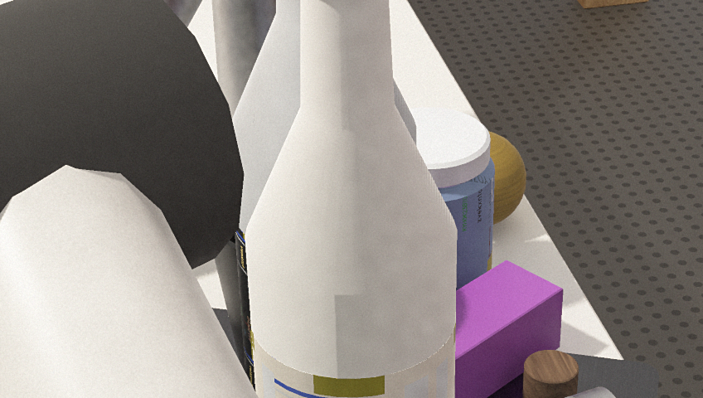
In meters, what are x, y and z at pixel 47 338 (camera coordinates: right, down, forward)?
(-0.069, 0.032, 0.337)

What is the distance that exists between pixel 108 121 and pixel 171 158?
2.0 cm

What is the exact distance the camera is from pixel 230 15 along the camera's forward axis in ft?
2.765

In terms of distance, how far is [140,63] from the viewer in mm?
385

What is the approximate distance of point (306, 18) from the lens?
48.3 centimetres

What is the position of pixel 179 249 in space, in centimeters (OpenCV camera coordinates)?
(-4.3, 1.3, 37.8)

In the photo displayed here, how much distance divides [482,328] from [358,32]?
28.5cm

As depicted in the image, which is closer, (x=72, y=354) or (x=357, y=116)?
(x=72, y=354)

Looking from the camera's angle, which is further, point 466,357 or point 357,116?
point 466,357

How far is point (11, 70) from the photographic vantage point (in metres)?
0.371

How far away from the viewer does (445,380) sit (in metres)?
0.547

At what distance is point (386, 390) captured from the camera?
52.7cm

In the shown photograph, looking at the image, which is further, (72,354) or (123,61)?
(123,61)

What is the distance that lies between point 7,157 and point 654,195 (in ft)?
7.704

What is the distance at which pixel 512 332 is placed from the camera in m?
0.739

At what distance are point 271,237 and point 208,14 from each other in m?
0.656

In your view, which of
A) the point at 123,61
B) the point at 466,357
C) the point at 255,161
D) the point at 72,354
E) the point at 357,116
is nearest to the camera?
the point at 72,354

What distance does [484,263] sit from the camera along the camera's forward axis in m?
0.799

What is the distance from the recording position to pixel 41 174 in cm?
36.3

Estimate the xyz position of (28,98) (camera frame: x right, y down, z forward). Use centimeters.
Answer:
(-7.9, -2.5, 36.7)

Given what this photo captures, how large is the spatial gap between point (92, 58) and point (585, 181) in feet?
7.684

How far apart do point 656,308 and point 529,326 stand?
1640 millimetres

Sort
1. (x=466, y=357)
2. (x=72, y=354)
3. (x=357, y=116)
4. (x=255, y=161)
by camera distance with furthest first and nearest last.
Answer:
(x=466, y=357) → (x=255, y=161) → (x=357, y=116) → (x=72, y=354)
